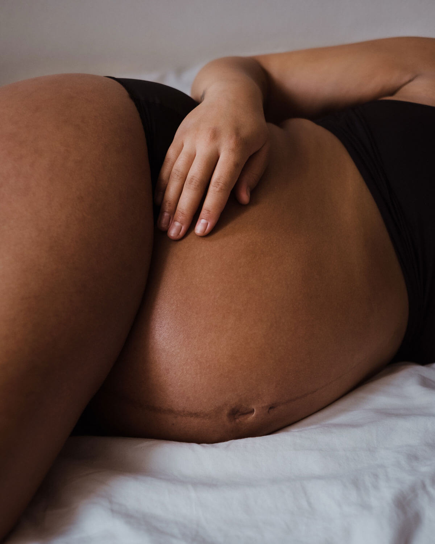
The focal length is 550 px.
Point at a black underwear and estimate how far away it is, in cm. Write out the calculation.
Location: (157, 119)
Edge pixels: (155, 82), (155, 223)
Size in pixels = 223 − 82 = 141 px
Physical size ≈ 15.0 cm
Distance = focal length × physical size ÷ size in pixels = 550 × 15.0 ÷ 141 = 58.5 cm
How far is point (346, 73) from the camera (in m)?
0.745
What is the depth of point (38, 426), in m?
0.436
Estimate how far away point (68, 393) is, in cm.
45.3
